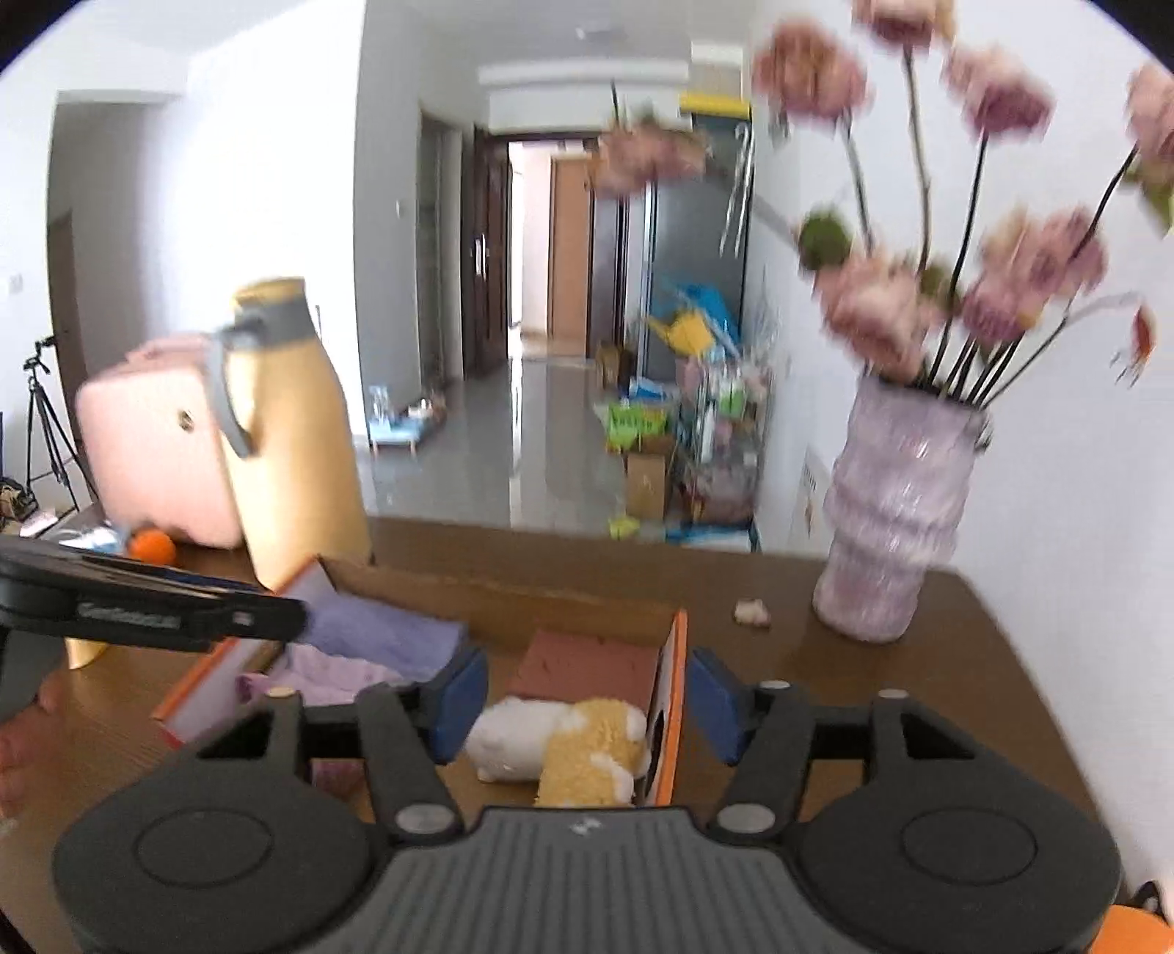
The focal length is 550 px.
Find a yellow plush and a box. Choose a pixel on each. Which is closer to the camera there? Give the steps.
Yellow plush: pixel (596, 753), depth ≈ 29.5 cm
Box: pixel (650, 459), depth ≈ 213.7 cm
Compare the depths: 29.5 < 213.7
Closer: yellow plush
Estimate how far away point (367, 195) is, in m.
2.297
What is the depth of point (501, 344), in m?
4.364
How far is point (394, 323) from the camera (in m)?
2.923
